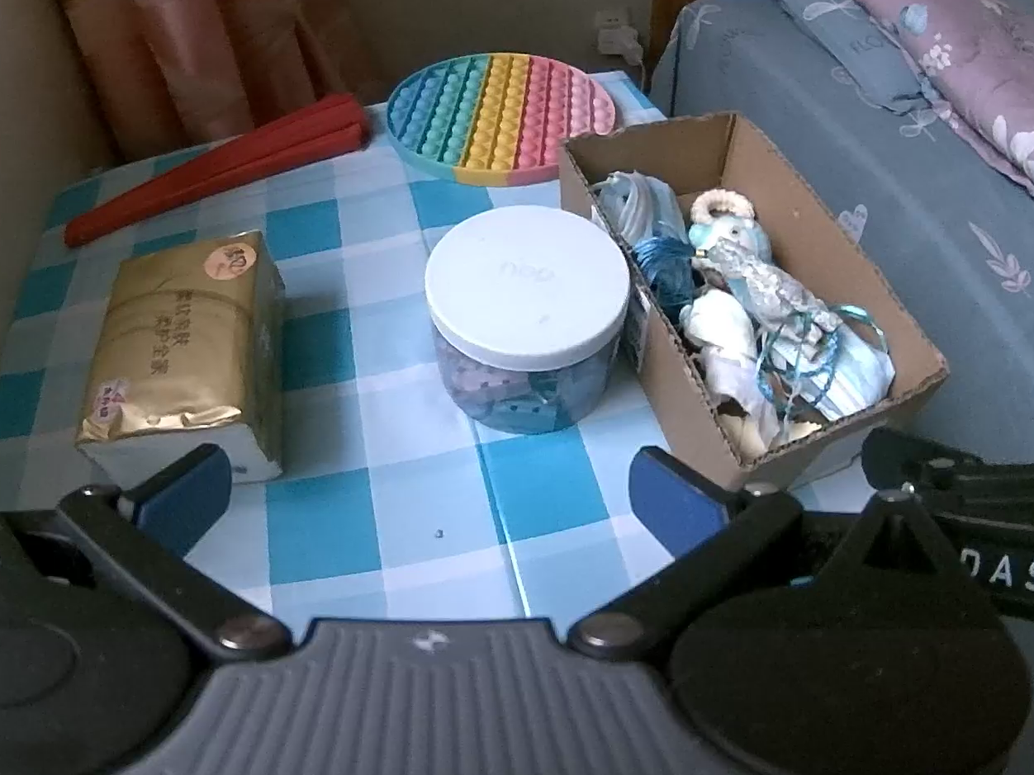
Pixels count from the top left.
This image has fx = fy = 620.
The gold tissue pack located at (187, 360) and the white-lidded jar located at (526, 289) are 6 in apart.
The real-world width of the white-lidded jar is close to 3 in.
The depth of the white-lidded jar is 11 in.
